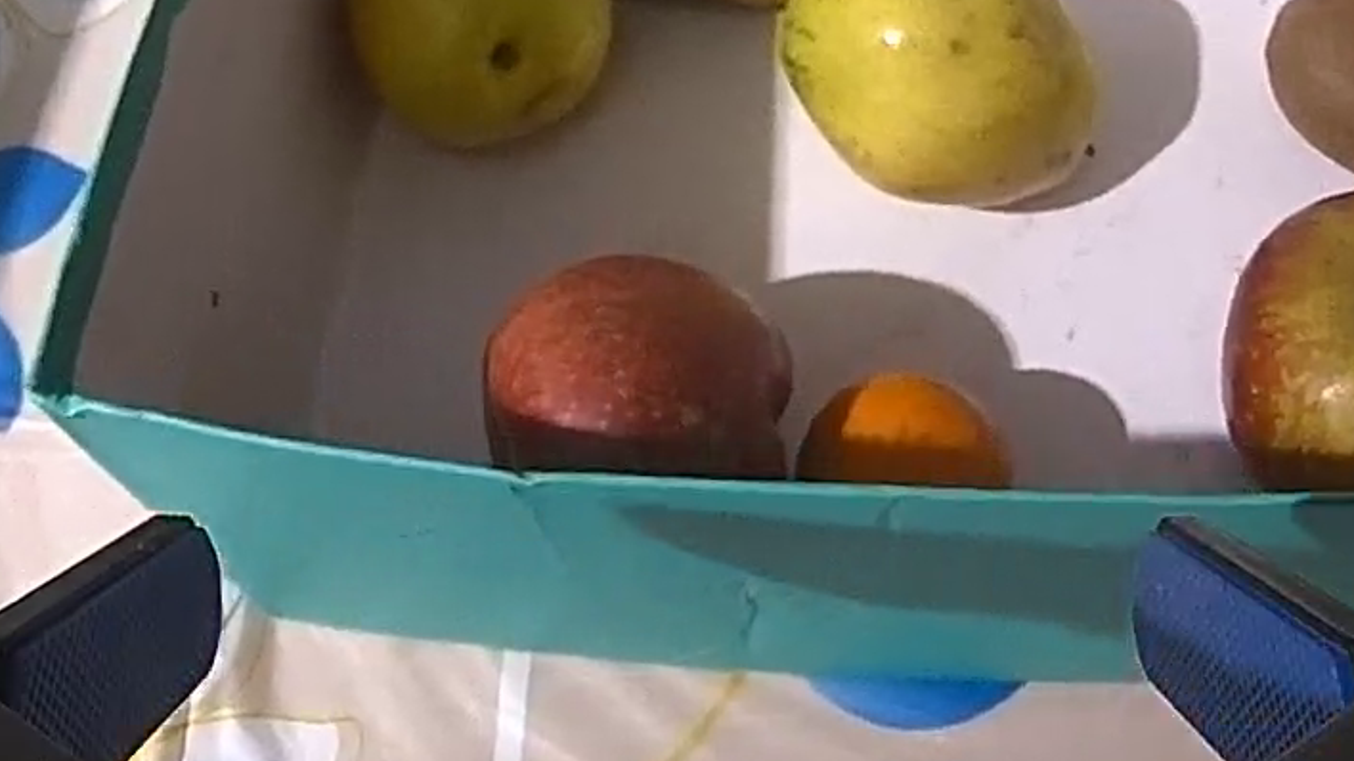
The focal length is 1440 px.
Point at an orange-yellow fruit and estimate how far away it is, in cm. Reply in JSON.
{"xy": [895, 425], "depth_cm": 25.8}
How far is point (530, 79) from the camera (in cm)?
31.5
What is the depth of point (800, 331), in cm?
31.2
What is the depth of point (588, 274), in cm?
25.8
